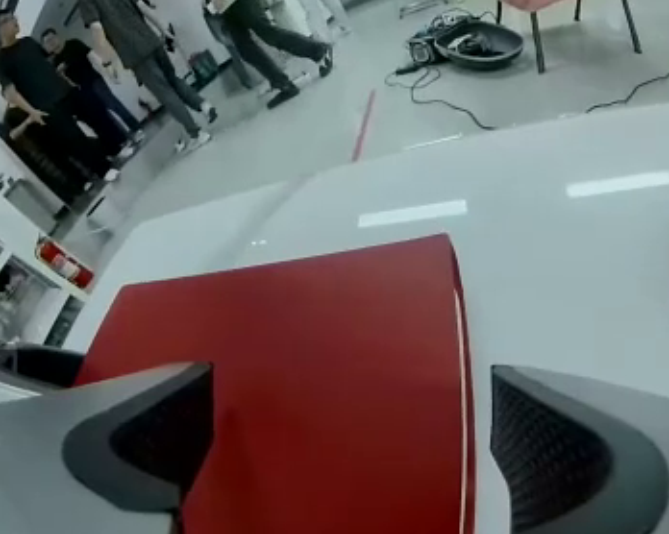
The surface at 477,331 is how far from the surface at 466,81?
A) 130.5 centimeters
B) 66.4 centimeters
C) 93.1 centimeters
A
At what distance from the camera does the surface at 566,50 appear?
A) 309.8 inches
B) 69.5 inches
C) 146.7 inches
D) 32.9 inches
D
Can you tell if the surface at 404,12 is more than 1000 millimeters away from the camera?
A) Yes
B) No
A
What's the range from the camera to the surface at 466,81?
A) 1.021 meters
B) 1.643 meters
A
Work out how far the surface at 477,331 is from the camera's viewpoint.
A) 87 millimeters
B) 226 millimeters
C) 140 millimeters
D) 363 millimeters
C
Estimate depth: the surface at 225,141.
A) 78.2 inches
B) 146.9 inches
A
